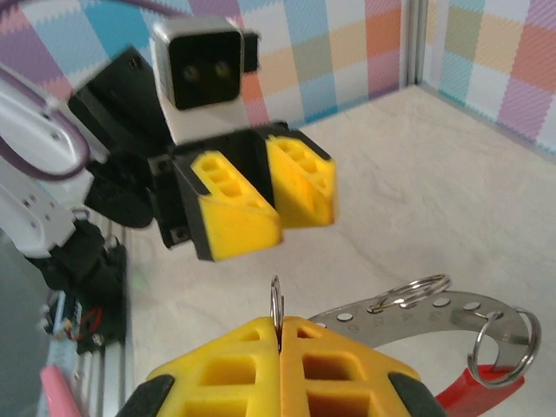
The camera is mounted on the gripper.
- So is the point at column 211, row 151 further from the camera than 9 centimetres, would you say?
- Yep.
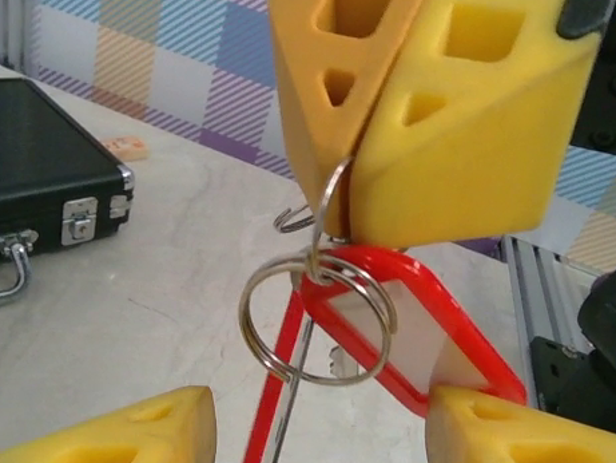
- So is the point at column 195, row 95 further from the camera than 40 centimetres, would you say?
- Yep.
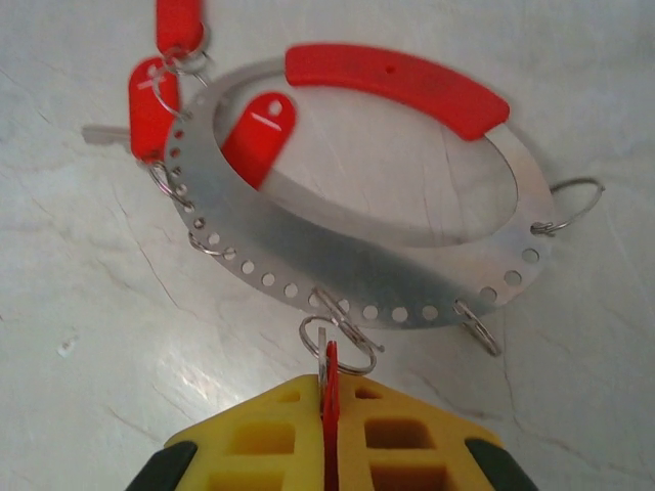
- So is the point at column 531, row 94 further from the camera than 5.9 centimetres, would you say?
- Yep.
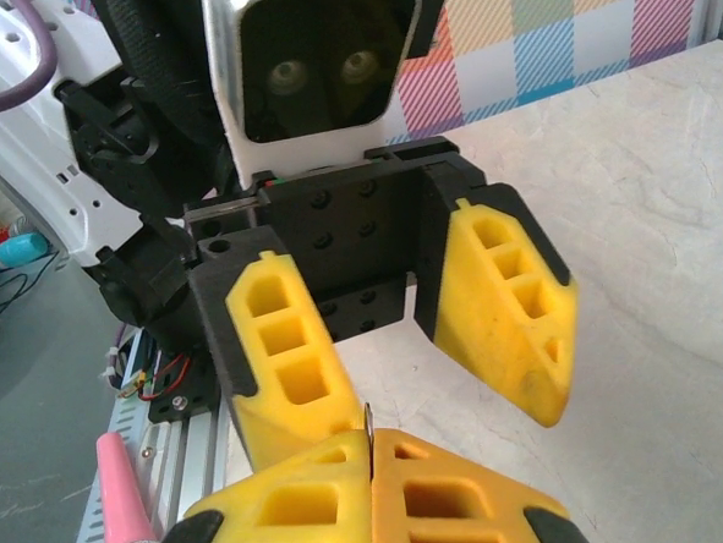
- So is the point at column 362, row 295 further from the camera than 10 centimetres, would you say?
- Yep.
